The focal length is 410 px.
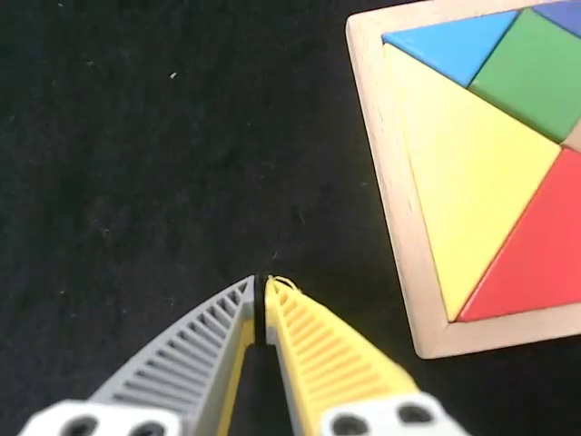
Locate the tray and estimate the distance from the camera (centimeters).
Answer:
[390,209], 14.0 centimeters

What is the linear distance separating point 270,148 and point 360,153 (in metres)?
0.03

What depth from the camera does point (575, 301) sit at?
0.13 metres

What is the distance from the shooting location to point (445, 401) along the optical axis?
0.13 m

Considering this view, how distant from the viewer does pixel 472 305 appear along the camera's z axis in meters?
0.13

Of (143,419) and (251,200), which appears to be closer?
(143,419)

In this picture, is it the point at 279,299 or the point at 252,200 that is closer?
the point at 279,299

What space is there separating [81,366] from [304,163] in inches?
4.03

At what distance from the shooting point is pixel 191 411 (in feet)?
0.24

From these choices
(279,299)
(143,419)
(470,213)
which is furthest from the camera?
(470,213)

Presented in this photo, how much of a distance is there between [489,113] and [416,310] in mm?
72

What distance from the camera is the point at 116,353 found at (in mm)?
139

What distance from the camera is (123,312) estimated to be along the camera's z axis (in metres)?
0.14

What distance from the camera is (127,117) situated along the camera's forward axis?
151 mm

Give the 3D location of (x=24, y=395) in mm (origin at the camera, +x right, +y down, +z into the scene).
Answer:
(-87, 62, 139)

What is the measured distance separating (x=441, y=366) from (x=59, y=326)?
12.8 centimetres

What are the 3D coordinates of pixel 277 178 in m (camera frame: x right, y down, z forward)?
(-0.001, -0.012, 0.145)

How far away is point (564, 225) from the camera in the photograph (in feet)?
0.44
